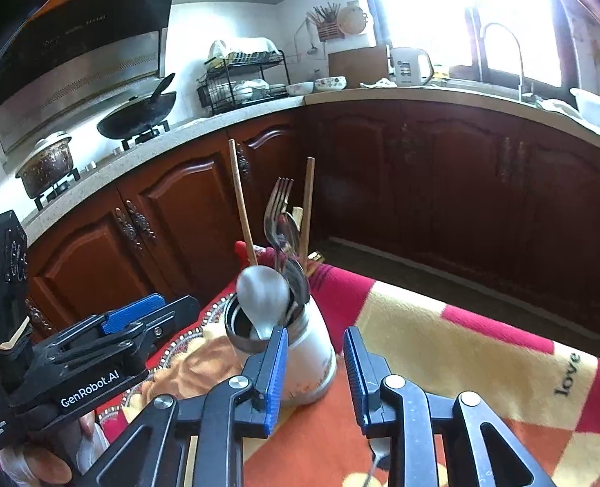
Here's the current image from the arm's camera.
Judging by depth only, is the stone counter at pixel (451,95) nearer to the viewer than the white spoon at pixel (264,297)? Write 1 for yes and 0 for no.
0
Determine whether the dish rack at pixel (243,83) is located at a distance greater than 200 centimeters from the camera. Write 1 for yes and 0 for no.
0
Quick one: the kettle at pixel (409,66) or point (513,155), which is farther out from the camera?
the kettle at pixel (409,66)
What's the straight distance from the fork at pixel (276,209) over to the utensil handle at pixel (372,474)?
28.0 centimeters
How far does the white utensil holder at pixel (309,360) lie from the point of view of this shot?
21.2 centimeters
